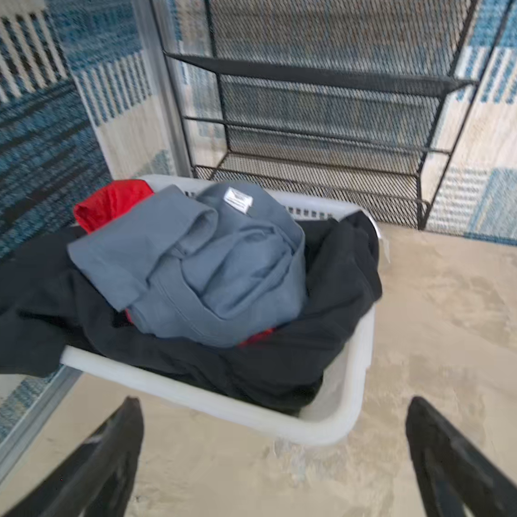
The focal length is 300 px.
Which way across the photo must the slate-grey t-shirt at pixel [204, 264] be dragged so that it reaches the black cloth at pixel [44, 312]? Answer right or left.

Left

Where the black cloth at pixel [44, 312] is the reference, is the white basket at pixel [214, 402] right or left of it in the photo?

Right

Is the red cloth at pixel [110, 201] within 20 inches of the gripper's fingertips by straight-line distance? Reply YES or NO.

YES

So to get the white basket at pixel [214, 402] to the red cloth at pixel [110, 201], are we moving it closer to the camera or farther from the camera?

Farther

The red cloth at pixel [110, 201] stays where it is. Does the black cloth at pixel [44, 312] need to move up or down in the image to get there?

Up

In screen terms, is the slate-grey t-shirt at pixel [204, 264] up or down from the white basket at pixel [214, 402]?

Up

When the red cloth at pixel [110, 201] is the comparison point, does the black cloth at pixel [44, 312] sit closer to the camera or farther from it?

Closer

